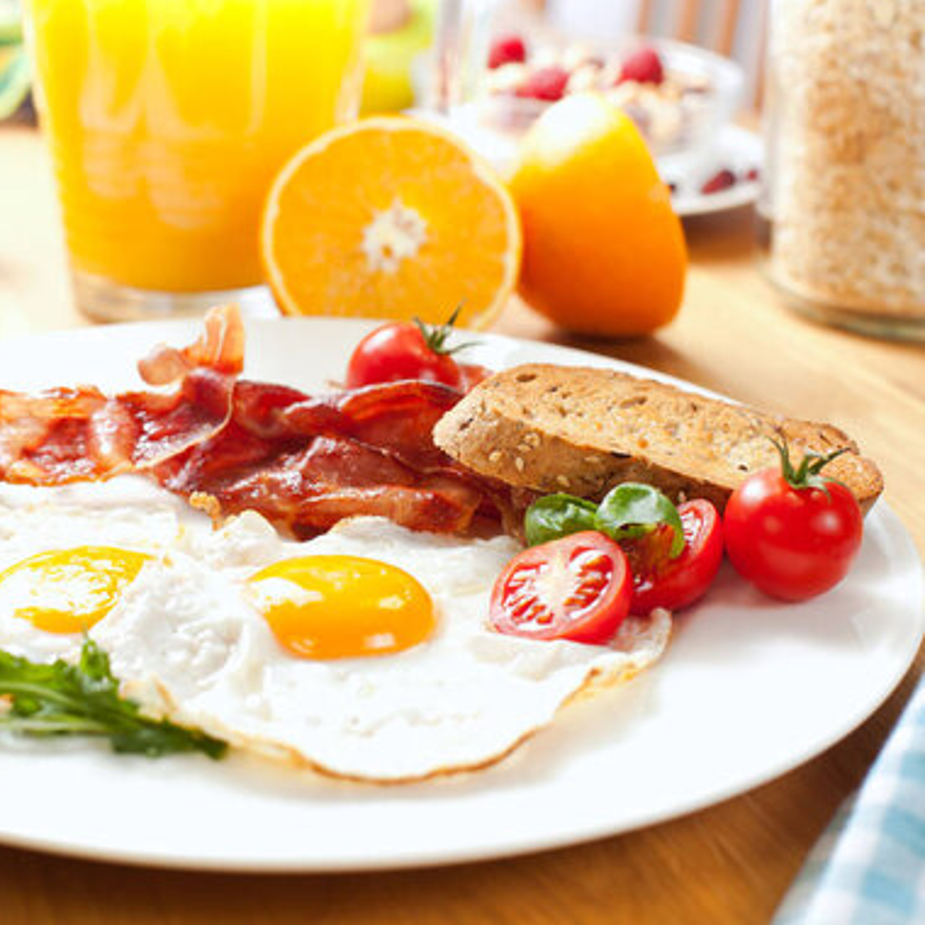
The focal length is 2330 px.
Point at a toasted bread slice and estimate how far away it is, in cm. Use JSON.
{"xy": [629, 436], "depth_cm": 54.2}
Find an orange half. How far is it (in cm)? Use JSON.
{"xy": [390, 227], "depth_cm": 64.8}
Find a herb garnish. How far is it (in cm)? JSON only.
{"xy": [30, 702], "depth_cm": 45.4}
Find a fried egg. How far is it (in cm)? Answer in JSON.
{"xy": [239, 617], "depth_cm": 48.1}
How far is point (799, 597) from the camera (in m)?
0.497
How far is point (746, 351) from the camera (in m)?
0.675
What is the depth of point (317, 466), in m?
0.551
